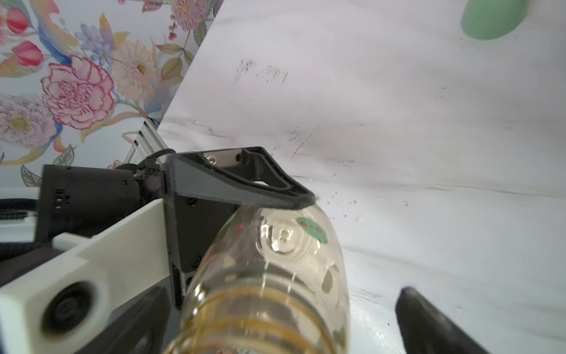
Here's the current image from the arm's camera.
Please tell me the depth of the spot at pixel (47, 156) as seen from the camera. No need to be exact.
56 cm.

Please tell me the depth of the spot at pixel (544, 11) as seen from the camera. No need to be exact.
26 cm.

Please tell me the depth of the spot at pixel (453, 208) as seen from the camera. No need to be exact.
29 cm.

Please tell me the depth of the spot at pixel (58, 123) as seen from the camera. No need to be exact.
53 cm.

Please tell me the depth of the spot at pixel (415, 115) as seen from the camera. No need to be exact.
32 cm.

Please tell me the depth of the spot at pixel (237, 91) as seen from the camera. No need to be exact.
48 cm.

